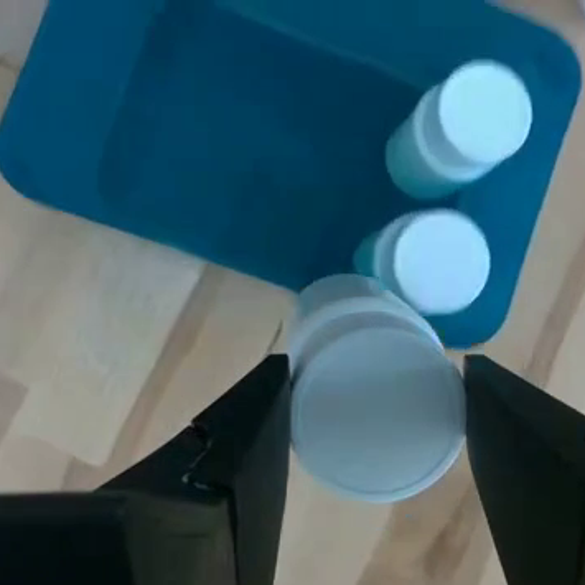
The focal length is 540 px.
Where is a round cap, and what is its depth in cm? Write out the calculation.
Pixel: (378, 394)
Edge pixels: (378, 330), (378, 501)
Size in the image = 501 − 330 = 171 px
Actual size ≈ 3.4 cm
Distance = focal length × actual size ÷ size in the image = 540 × 3.4 ÷ 171 = 10.7 cm
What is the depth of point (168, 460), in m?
0.063
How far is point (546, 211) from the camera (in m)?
0.272
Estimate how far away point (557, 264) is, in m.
0.273
